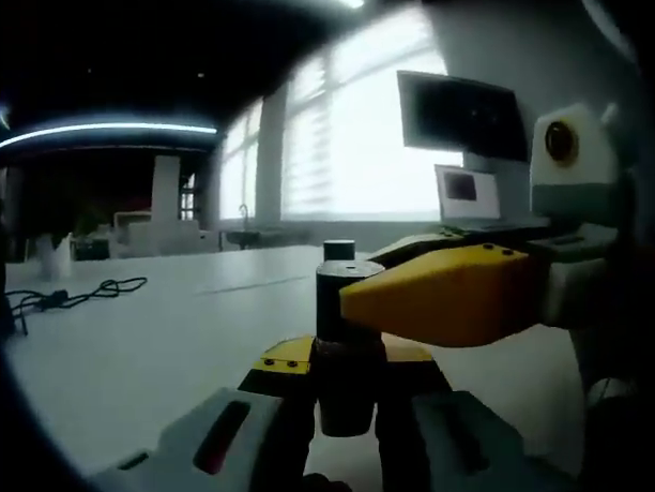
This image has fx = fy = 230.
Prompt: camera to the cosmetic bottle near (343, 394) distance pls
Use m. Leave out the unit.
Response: 0.087

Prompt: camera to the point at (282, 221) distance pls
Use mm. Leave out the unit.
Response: 2288

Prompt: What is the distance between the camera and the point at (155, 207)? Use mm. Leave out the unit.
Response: 3535

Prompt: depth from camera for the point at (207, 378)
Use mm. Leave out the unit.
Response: 188

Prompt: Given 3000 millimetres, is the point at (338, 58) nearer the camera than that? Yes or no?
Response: Yes

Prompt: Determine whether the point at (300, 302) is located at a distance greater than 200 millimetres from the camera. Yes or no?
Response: Yes

